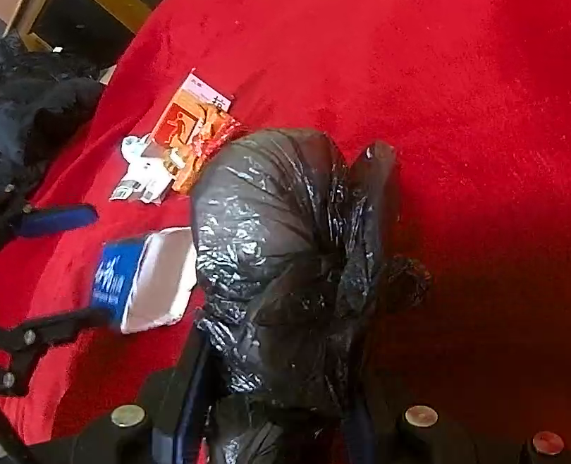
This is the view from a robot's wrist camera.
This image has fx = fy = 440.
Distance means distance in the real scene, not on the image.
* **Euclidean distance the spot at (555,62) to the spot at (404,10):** 13.3 centimetres
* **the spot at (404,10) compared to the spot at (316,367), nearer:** the spot at (316,367)
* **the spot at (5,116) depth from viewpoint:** 62.4 centimetres
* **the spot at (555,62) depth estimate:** 14.0 centimetres
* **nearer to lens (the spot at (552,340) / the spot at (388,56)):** the spot at (552,340)
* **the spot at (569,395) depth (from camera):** 8.6 centimetres
